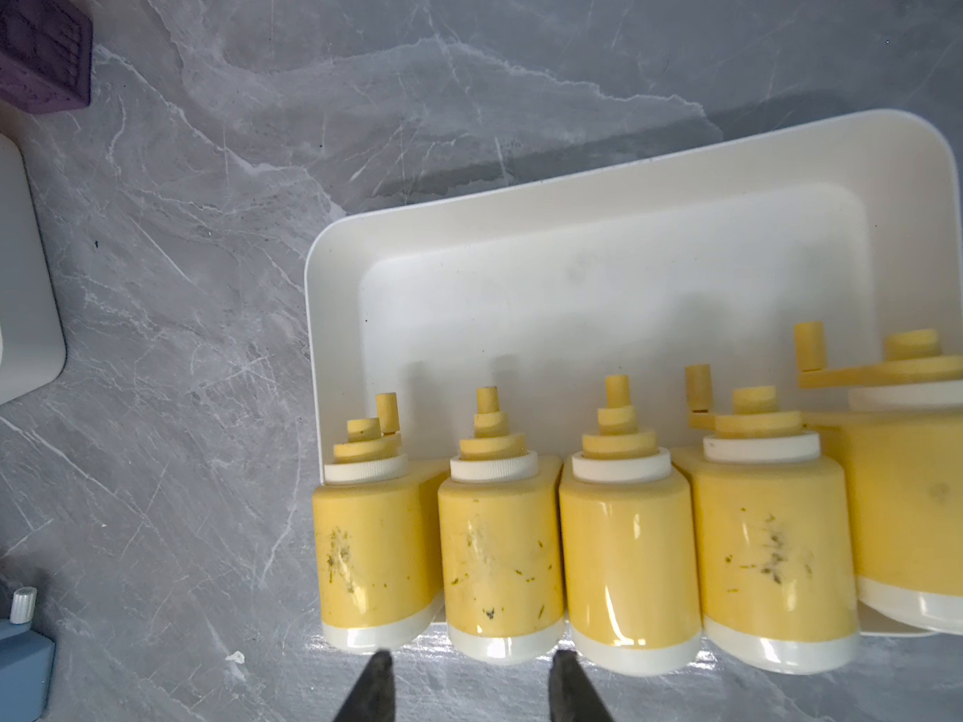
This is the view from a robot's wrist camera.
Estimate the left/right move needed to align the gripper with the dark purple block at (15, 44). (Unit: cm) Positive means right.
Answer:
-27.9
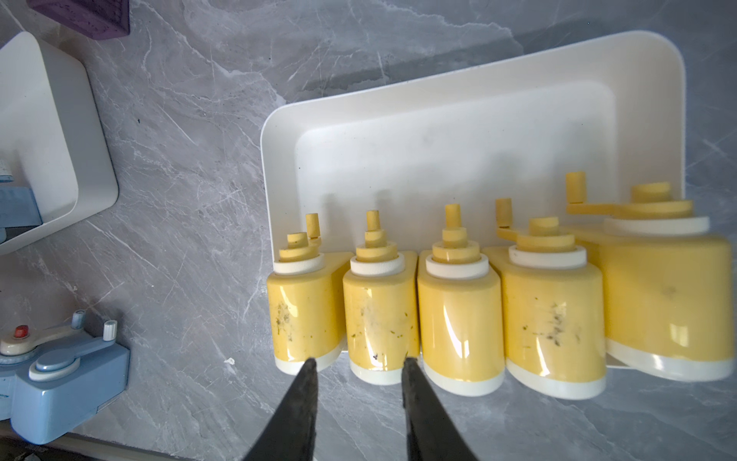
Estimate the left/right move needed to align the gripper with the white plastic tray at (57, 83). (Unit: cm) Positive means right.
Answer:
-33.8
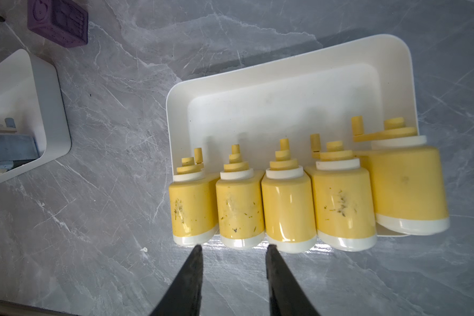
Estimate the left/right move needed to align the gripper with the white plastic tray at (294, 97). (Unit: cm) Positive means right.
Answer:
7.6
